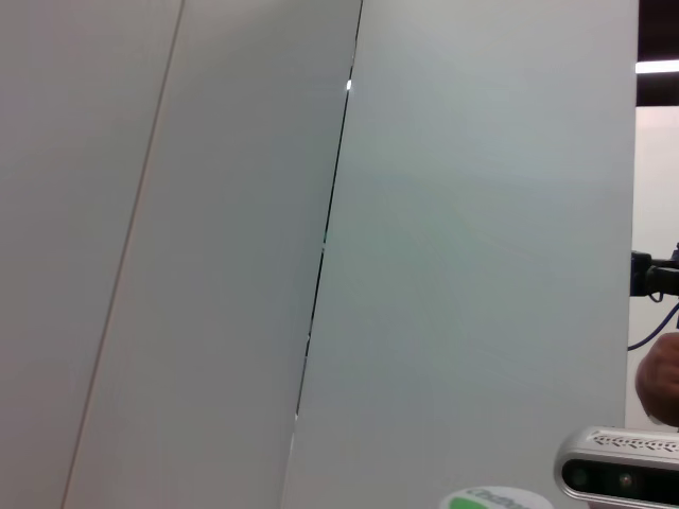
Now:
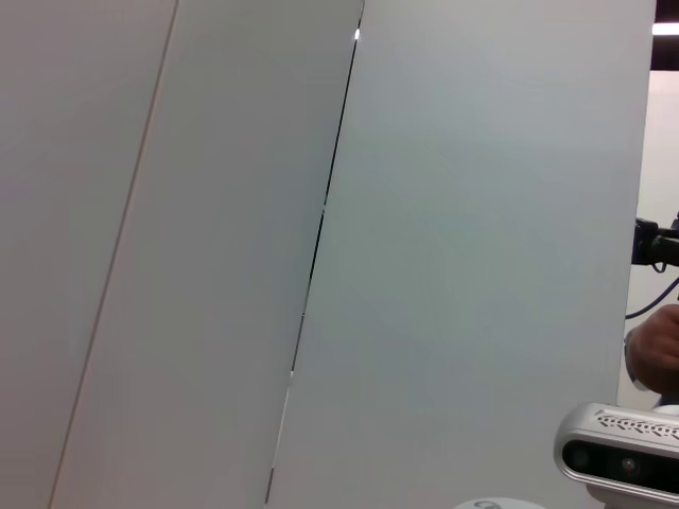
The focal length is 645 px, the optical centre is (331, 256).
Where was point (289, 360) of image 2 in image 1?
[291, 397]
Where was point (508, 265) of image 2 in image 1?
[506, 298]
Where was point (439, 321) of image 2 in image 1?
[440, 355]
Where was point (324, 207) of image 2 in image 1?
[323, 245]
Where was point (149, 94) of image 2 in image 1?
[147, 139]
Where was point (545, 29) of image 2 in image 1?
[534, 68]
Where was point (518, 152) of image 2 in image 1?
[511, 186]
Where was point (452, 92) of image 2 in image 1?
[445, 131]
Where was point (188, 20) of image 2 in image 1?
[184, 69]
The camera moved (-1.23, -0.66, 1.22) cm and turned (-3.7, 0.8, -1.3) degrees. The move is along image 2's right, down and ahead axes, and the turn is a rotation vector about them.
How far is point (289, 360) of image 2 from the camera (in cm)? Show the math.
In image 1: (291, 397)
Lens distortion: small
With the camera's turn undone = (291, 397) rotated by (3.7, -0.8, 1.3) degrees = (280, 353)
Parallax in x = 280 - 289 = -9 px, too small to triangulate
Depth by eye ≈ 85.6 cm
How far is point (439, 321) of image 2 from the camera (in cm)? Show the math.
In image 1: (440, 355)
Lens distortion: small
With the camera's turn undone = (440, 355) rotated by (3.7, -0.8, 1.3) degrees = (428, 315)
Parallax in x = 428 - 439 = -11 px
Pixels from centre = 428 - 331 = 97 px
Depth = (focal length × move right - pixels from centre × move ahead) / parallax = (645 × (-1.23) - 97 × 1.22) / (-11) = (-793.35 - 118.34) / (-11) = -911.69 / (-11) = 82.9 cm
